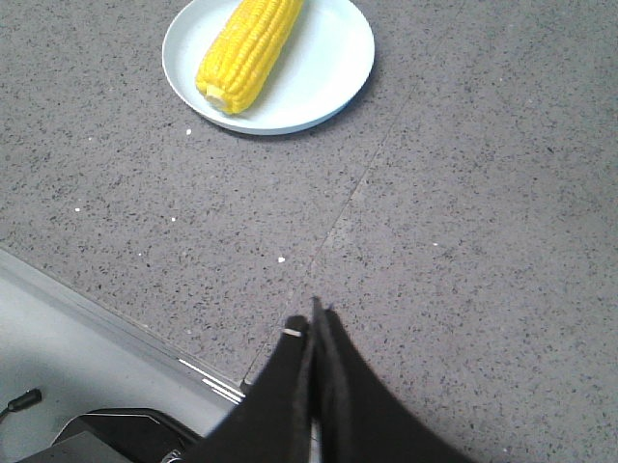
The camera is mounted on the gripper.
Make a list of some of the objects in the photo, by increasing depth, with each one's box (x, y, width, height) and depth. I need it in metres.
yellow corn cob: [196, 0, 107, 114], 0.367 m
light blue plate: [162, 0, 213, 135], 0.434 m

